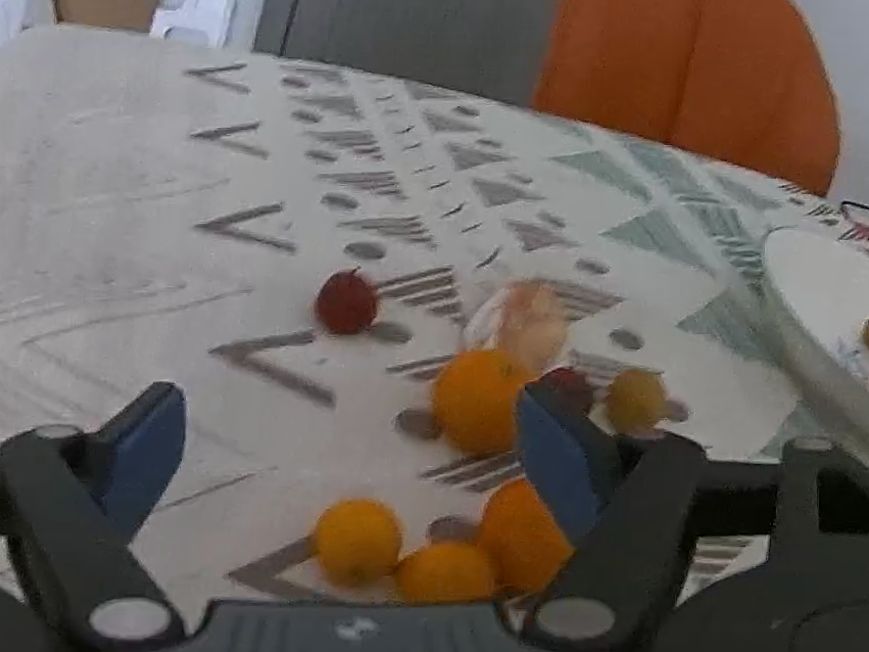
### Looking at this image, is the small yellow fruit at [635, 401] placed to the right or the left of the small red fruit at [347, 304]?
right

### For the pomelo segment at [528, 317] to reach the location of the small red fruit at [347, 304], what distances along the camera's left/right, up/down and forward/back are needed? Give it in mm.
76 millimetres left, 9 millimetres up and 23 millimetres back

### Assess: is the small red fruit at [347, 304] too wide for a finger spread of 10 millimetres? (Y/N)
Y

